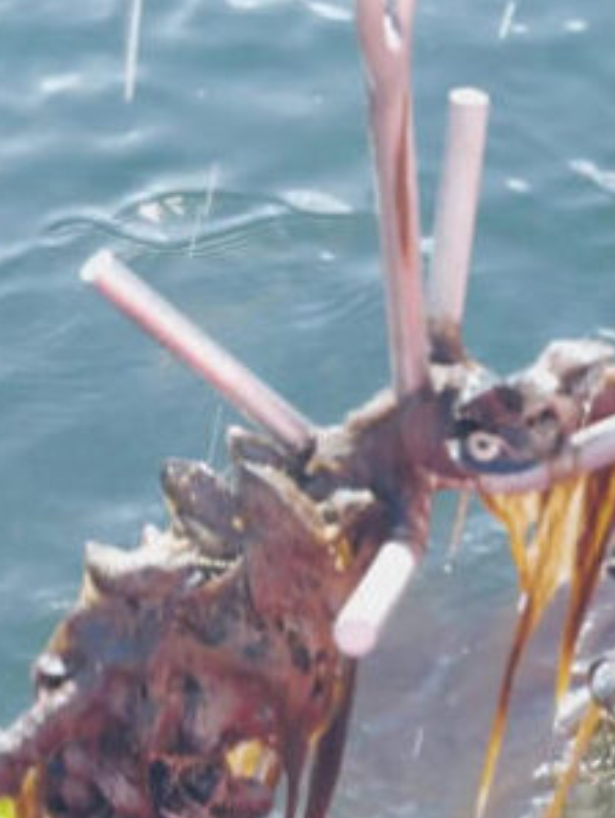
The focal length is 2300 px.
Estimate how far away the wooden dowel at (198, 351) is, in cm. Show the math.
Endpoints: (88, 258), (310, 448)
Real size ≈ 40.0 cm
Size in the image = √((310 − 88)² + (448 − 258)²) = 292 px
Distance from the camera = focal length × real size / size in the image = 2300 × 40.0 / 292 = 315.1 cm
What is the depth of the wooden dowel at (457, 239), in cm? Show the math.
Endpoints: (470, 87), (441, 355)
Real size ≈ 37.0 cm
Size in the image = √((470 − 441)² + (355 − 87)²) = 270 px
Distance from the camera = focal length × real size / size in the image = 2300 × 37.0 / 270 = 315.2 cm
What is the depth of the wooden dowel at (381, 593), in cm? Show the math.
Endpoints: (409, 541), (342, 656)
Real size ≈ 16.6 cm
Size in the image = √((409 − 342)² + (656 − 541)²) = 133 px
Distance from the camera = focal length × real size / size in the image = 2300 × 16.6 / 133 = 287.1 cm
